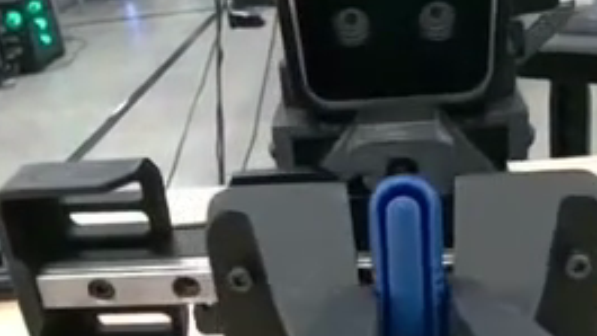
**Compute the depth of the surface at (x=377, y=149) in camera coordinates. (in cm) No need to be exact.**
About 17 cm from the camera.

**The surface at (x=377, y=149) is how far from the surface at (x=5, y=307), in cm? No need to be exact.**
Somewhere around 50 cm.

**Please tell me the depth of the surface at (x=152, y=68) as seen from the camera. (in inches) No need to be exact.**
It's about 176 in away.

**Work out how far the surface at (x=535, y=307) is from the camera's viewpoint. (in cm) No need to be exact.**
13 cm from the camera.

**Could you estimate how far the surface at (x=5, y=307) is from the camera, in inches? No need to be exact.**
Depth: 23 in.

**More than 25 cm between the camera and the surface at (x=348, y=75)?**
No.

